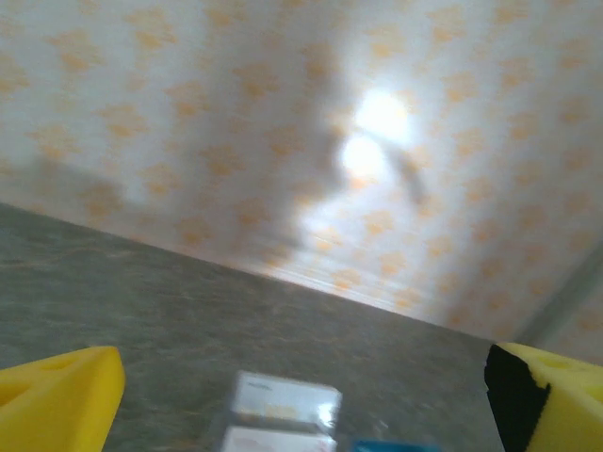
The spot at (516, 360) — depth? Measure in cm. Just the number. 8.0
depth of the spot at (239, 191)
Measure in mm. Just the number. 574
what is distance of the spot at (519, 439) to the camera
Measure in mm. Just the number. 80
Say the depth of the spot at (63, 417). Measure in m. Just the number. 0.074
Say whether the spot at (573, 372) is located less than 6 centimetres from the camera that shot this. No.
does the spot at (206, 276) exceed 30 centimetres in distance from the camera Yes.
